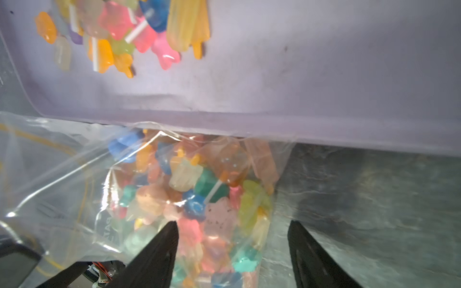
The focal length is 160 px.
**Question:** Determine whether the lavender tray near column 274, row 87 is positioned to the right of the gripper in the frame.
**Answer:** yes

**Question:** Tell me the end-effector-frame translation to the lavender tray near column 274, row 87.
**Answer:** right: 0.022 m; up: 0.073 m; forward: 0.025 m

